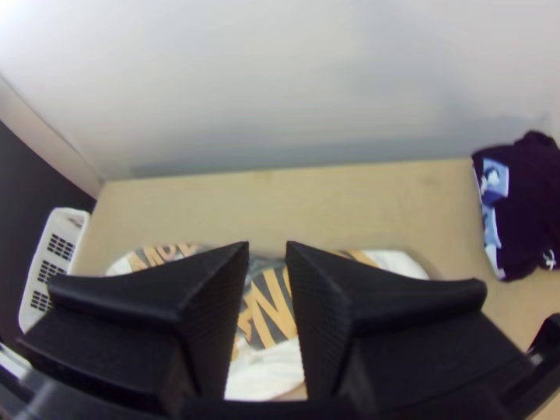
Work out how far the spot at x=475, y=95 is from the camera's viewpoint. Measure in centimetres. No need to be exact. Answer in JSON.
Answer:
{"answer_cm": 37}
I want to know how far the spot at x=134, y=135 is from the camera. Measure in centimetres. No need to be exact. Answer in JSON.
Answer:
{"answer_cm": 72}
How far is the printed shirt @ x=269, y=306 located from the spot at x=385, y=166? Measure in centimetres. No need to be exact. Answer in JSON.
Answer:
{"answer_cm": 29}
